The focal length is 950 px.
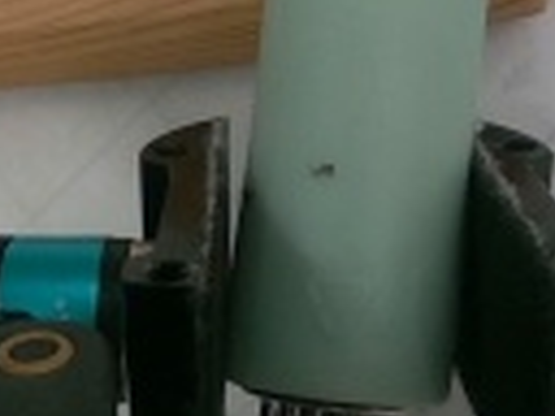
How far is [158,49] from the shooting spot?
0.368ft

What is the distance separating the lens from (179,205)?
78 mm

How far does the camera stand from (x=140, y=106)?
12.8cm

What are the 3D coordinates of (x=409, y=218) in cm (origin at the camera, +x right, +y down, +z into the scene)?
(1.1, 0.1, 8.0)

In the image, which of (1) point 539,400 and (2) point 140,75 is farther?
(2) point 140,75

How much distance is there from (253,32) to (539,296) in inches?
2.11

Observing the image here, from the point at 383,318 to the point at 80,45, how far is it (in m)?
0.054

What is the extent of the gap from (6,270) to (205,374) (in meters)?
0.022

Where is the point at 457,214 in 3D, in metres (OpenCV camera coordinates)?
(0.016, 0.000, 0.083)

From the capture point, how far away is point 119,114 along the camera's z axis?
0.129 metres

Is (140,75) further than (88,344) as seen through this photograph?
Yes

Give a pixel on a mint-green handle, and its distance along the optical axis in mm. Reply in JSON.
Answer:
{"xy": [383, 10], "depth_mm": 77}

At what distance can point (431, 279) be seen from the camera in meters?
0.082

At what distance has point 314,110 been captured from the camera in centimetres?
7.9

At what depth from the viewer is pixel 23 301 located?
0.079 meters

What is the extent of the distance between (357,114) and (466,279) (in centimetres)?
1.9

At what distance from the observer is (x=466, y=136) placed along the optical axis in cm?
8.3
